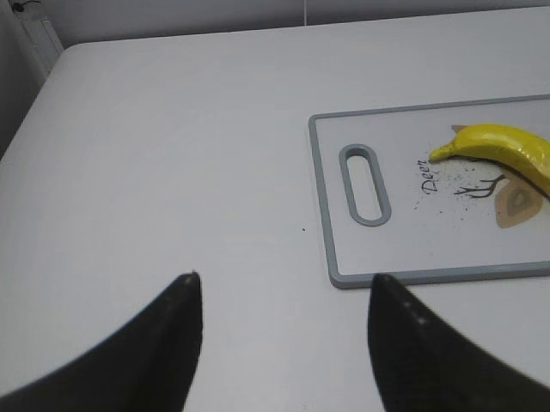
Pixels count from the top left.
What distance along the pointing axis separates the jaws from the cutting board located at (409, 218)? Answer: 26.8 cm
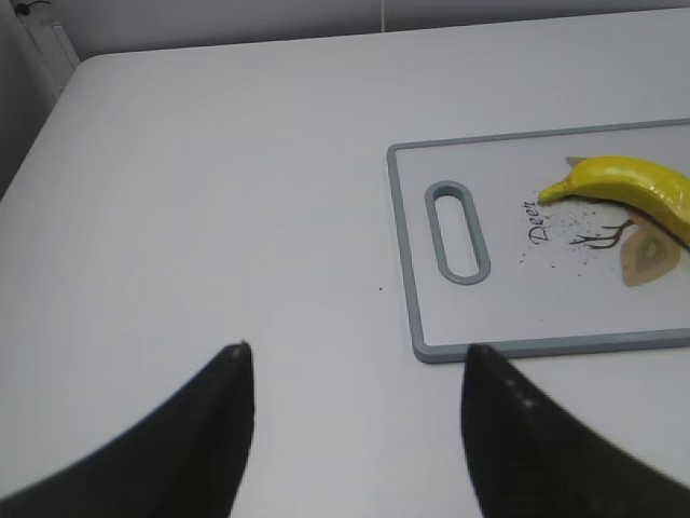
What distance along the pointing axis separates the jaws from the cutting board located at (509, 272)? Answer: 27.0 cm
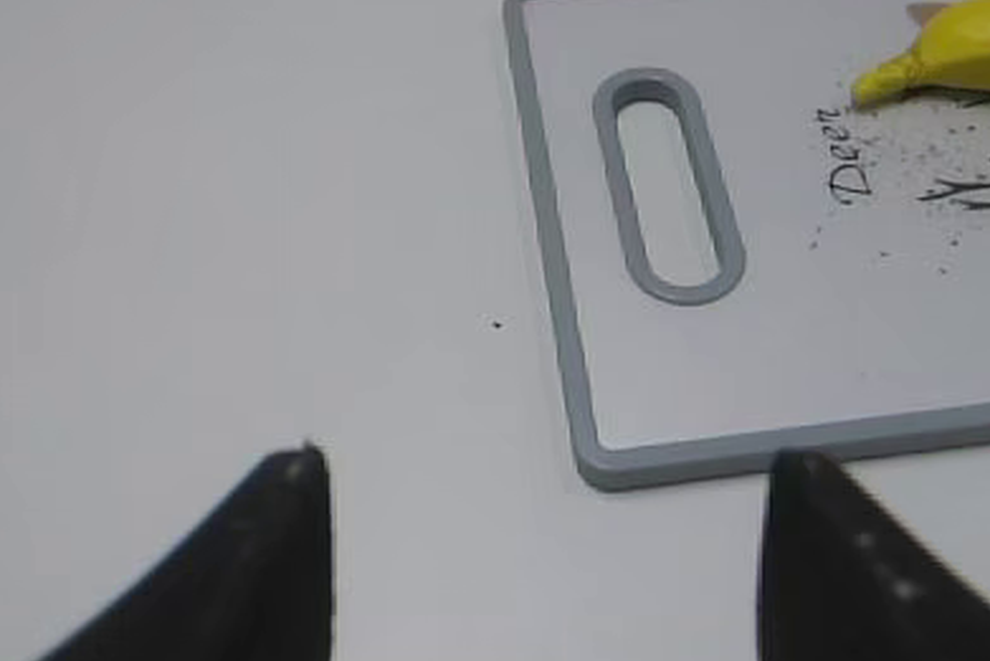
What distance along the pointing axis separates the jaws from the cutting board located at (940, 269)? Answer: 27.6 cm
